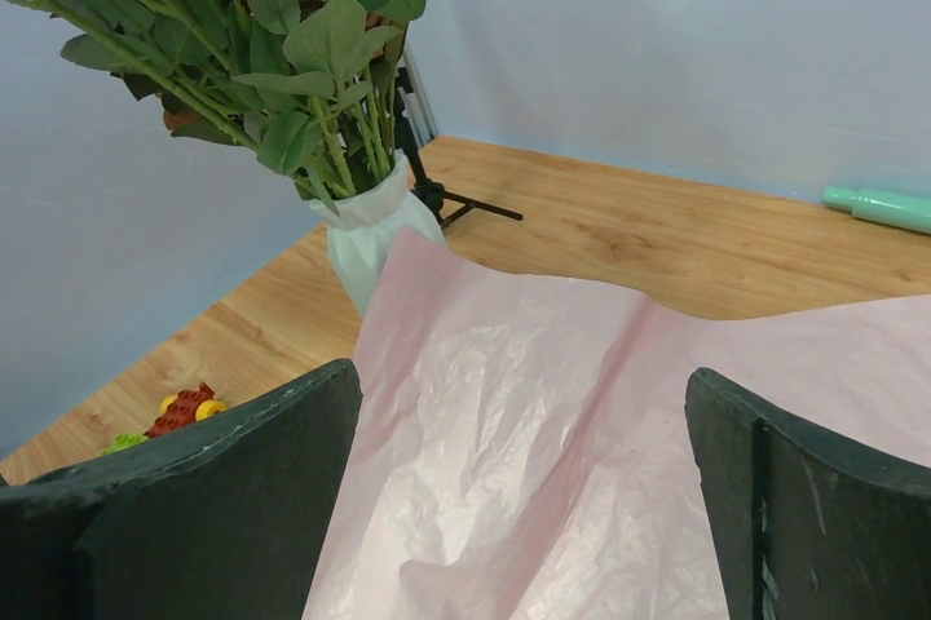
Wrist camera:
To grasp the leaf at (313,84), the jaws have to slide left.
